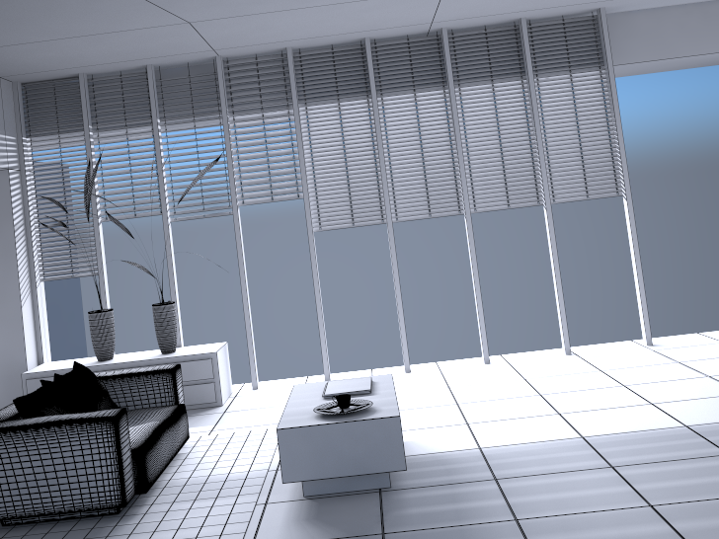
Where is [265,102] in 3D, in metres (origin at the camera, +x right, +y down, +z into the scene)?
(-0.88, -1.55, 7.96)

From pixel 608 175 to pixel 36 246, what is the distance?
5309 millimetres

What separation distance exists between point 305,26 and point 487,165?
2.15 m

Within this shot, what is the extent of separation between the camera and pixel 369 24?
7.26 metres

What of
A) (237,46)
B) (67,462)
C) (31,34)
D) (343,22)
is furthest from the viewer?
(237,46)

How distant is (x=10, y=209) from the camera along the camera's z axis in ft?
25.0

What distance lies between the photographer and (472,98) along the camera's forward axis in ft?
26.0

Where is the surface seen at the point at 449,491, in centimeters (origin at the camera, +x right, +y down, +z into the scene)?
(46, 111, 462)

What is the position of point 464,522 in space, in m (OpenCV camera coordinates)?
(0.47, 1.14, 4.16)

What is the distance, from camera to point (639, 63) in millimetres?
8191

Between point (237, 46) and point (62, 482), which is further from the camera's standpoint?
point (237, 46)

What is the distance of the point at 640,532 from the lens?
12.6 feet

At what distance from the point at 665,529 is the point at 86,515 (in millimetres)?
2915

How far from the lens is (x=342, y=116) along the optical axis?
796cm

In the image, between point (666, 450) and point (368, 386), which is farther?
point (368, 386)

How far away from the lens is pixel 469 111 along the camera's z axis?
794 centimetres

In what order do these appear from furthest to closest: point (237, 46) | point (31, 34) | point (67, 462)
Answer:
1. point (237, 46)
2. point (31, 34)
3. point (67, 462)

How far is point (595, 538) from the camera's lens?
3.82m

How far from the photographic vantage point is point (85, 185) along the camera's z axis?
24.6ft

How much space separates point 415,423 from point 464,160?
2818 mm

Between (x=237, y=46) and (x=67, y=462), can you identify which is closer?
(x=67, y=462)

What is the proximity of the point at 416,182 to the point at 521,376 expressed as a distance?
198 centimetres

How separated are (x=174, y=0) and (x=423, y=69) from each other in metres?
2.86
